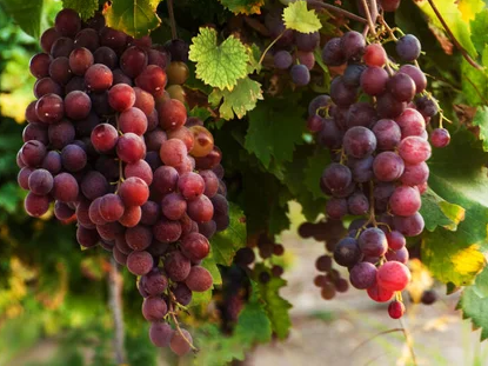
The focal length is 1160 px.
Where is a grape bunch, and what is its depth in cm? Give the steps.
Location: (124, 162)
Edges: (60, 12), (192, 346)
Size in pixels = √((192 - 60)² + (346 - 12)²) = 359 px
Physical size ≈ 22.1 cm
Depth = focal length × physical size / size in pixels = 1160 × 22.1 / 359 = 71.4 cm
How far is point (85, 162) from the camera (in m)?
0.703
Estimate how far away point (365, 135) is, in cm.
71.3
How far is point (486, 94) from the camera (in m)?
0.831
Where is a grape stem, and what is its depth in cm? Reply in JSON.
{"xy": [434, 8], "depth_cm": 81.3}
